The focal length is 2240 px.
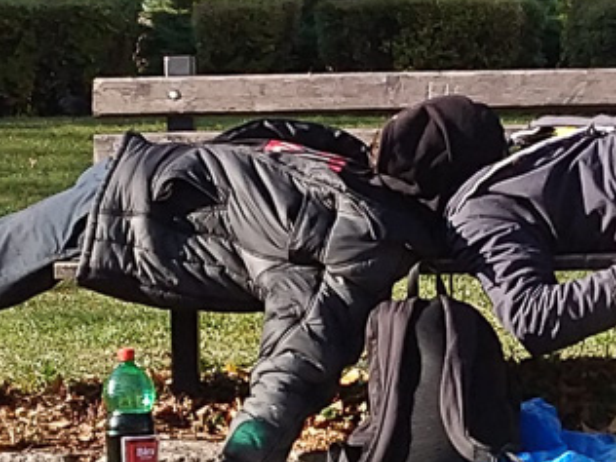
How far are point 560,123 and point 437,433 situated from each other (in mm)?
1261

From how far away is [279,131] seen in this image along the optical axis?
6021 mm

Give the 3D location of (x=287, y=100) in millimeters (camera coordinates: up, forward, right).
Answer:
(376, 6474, -59)

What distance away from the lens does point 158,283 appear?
226 inches

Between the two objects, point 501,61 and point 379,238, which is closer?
point 379,238

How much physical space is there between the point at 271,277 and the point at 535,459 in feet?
2.67

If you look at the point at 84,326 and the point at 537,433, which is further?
the point at 84,326

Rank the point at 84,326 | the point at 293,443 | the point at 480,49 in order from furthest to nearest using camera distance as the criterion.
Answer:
the point at 480,49
the point at 84,326
the point at 293,443

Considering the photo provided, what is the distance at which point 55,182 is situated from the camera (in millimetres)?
12860

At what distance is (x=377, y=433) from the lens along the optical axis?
5283 millimetres

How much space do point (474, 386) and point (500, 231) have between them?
436 mm

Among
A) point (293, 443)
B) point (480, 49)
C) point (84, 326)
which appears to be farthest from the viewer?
point (480, 49)

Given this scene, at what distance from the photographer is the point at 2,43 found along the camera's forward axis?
61.4ft

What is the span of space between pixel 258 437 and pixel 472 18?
44.6 ft

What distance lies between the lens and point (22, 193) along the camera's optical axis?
12278 mm

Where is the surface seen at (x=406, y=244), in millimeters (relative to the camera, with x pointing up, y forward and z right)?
(-34, 5546, 243)

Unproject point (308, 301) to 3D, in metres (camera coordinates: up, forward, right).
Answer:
(-0.17, 5.48, 0.00)

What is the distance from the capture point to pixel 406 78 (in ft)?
21.2

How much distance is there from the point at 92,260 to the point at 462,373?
3.44 ft

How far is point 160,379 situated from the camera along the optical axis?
22.1 ft

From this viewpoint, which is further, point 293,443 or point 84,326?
point 84,326

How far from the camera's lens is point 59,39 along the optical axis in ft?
61.4

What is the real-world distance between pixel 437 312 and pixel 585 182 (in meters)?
0.62
